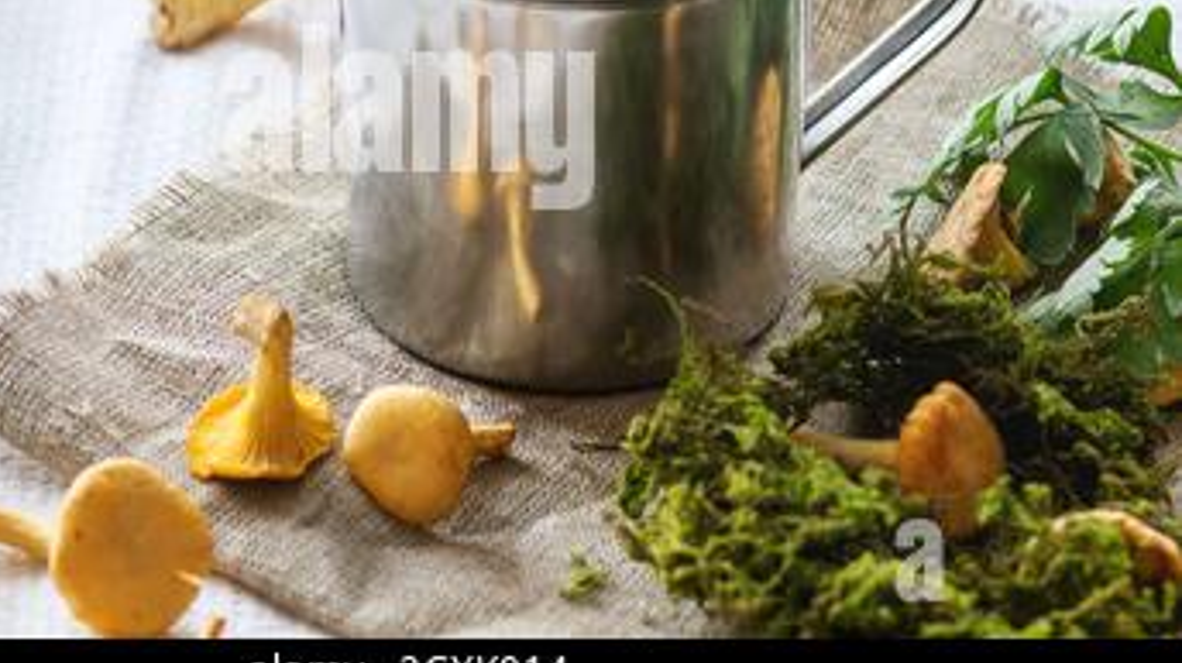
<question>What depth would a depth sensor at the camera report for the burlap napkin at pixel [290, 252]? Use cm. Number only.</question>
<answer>70.9</answer>
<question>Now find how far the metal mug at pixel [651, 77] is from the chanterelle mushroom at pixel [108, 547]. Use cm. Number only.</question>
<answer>11.0</answer>
